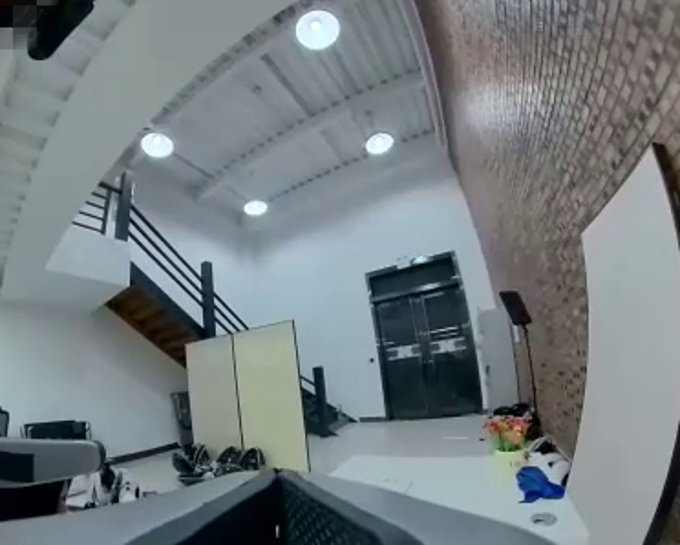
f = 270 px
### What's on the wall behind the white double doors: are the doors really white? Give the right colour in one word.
Black

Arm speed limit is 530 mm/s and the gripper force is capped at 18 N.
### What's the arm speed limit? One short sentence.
The arm speed limit is 530 mm/s.

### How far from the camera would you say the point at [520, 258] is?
3.21 m.

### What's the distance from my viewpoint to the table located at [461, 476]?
0.77 m.

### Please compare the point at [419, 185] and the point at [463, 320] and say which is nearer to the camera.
The point at [463, 320].

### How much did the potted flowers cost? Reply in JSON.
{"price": null, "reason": "can't tell from the photo"}

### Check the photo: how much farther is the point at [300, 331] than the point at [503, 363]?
2.39 m.

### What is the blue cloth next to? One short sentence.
The blue cloth is next to the pot of flowers on the white table.

